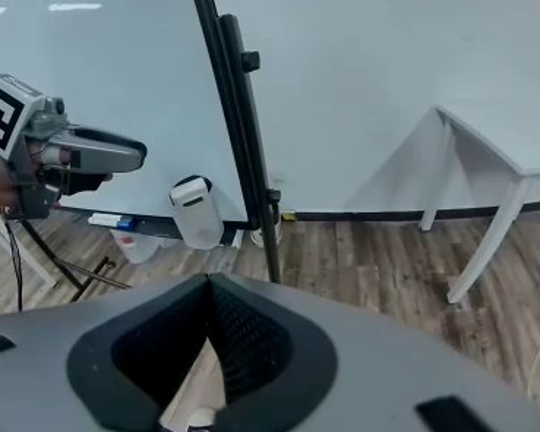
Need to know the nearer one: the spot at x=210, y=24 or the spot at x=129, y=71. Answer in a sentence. The spot at x=210, y=24 and the spot at x=129, y=71 differ in depth, and the closer of them is the spot at x=210, y=24.
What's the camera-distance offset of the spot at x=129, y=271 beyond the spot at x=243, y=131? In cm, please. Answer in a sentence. Behind the spot at x=243, y=131, at a greater camera distance, sits the spot at x=129, y=271, by 108.0 cm.
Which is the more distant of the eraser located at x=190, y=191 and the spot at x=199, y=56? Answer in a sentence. Between the eraser located at x=190, y=191 and the spot at x=199, y=56, the more distant from the lens is the eraser located at x=190, y=191.
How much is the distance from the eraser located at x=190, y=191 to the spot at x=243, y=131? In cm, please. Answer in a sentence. A string stretched from the eraser located at x=190, y=191 to the spot at x=243, y=131 would measure 11.5 cm.
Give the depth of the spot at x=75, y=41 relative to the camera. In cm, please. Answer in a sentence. The depth of the spot at x=75, y=41 is 18.3 cm.
